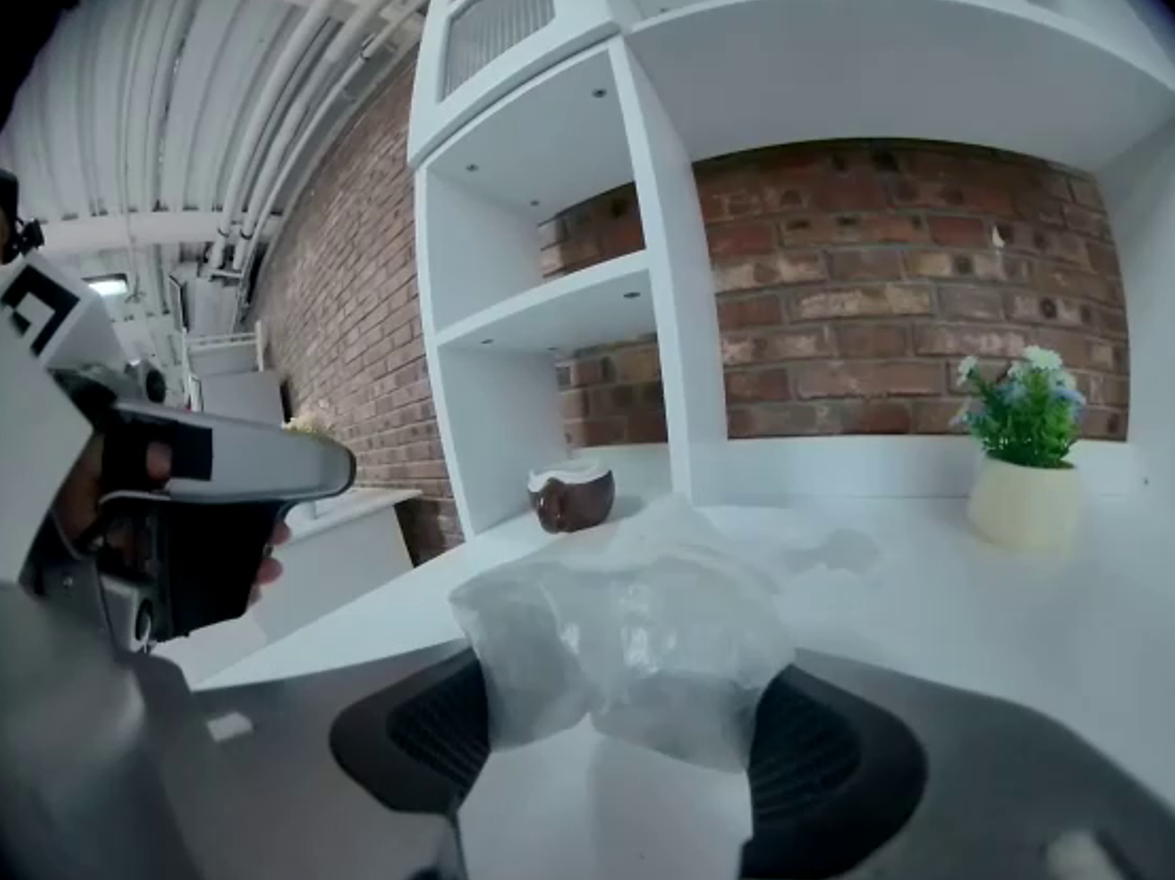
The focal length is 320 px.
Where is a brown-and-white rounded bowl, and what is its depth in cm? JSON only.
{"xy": [575, 499], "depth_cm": 32.4}
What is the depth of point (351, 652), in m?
0.19
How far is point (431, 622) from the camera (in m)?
0.23
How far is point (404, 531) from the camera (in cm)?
106.5
